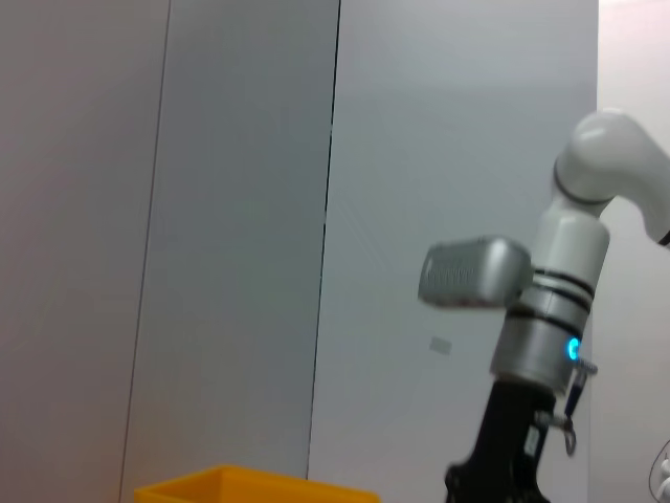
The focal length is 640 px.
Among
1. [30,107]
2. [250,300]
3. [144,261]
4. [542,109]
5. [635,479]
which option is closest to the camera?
[30,107]

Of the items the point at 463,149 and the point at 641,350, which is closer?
the point at 463,149

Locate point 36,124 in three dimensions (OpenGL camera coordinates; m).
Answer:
(-0.242, 0.108, -0.534)

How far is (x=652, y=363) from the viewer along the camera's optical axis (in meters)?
2.21

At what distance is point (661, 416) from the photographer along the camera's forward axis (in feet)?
7.13

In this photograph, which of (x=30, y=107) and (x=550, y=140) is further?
(x=550, y=140)

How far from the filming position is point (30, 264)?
531mm

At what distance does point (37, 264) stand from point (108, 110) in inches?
6.44

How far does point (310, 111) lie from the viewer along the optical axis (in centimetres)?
97.2

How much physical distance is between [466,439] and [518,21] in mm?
611

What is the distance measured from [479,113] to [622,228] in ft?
5.21

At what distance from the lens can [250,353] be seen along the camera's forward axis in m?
0.83

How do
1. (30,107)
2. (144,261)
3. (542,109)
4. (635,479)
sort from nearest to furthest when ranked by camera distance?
(30,107) < (144,261) < (542,109) < (635,479)

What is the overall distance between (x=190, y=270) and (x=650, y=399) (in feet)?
6.52

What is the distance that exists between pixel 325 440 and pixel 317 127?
483 mm

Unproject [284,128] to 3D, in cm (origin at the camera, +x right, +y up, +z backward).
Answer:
(-6.2, 17.8, -90.1)

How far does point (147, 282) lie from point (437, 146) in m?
0.51

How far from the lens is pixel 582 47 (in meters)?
0.91

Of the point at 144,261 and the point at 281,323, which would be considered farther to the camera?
the point at 281,323

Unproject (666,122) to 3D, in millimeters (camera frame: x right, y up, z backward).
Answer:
(1155, 453, -2201)

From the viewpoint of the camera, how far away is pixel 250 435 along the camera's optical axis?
83.4 cm

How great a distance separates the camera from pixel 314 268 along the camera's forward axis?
3.249 ft

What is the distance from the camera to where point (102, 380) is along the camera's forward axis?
1.977 feet
